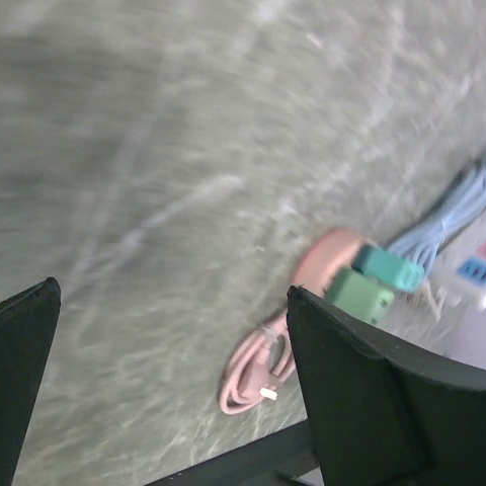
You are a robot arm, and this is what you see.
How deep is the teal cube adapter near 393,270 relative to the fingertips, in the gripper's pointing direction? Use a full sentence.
In the pointing direction, the distance still to close between the jaws and the teal cube adapter near 393,270 is 129 mm.

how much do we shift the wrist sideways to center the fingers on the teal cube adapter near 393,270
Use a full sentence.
The lateral offset of the teal cube adapter near 393,270 from the gripper fingertips is 188 mm to the right.

